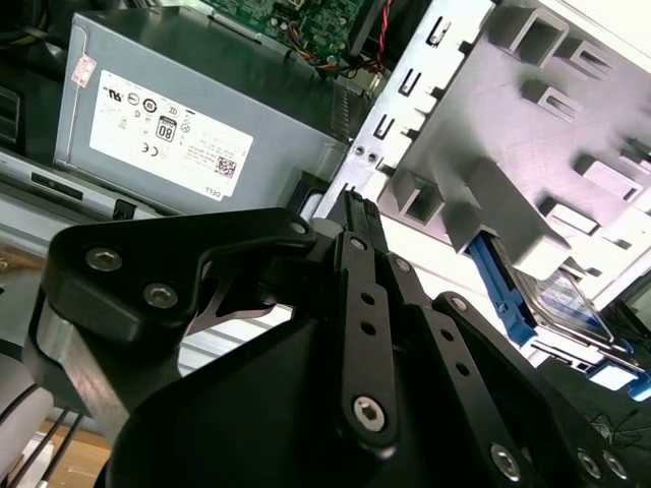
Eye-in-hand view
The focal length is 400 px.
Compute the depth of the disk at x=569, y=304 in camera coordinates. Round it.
32cm.

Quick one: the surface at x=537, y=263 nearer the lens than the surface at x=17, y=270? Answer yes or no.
Yes.

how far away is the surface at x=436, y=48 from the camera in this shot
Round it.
17cm.

